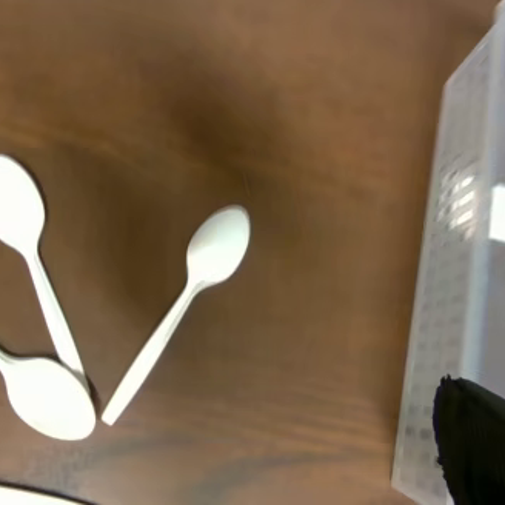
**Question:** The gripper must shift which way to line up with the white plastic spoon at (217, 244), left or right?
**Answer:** Right

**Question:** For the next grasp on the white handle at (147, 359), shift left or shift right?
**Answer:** Left

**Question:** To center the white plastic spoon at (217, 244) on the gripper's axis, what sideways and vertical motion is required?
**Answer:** Right: 0.6 inches / down: 3.6 inches

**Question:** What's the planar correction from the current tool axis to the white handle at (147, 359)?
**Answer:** Left: 1.3 inches / down: 5.8 inches

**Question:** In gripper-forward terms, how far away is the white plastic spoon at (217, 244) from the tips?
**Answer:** About 9.4 inches

